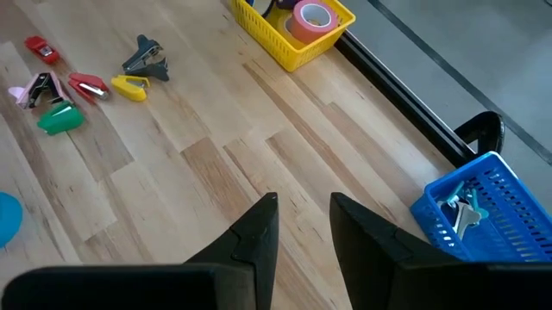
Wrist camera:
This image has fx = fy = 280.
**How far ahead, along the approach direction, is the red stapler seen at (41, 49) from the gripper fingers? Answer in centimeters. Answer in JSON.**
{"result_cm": 25.7}

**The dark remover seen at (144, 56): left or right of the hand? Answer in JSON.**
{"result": "left"}

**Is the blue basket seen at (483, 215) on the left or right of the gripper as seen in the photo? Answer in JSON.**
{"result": "right"}

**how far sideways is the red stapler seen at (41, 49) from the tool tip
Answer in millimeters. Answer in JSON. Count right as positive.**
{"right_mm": -299}

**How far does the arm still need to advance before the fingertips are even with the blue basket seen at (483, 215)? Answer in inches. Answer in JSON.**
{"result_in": 6.8}

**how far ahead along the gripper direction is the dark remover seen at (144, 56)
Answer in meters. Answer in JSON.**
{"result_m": 0.271}

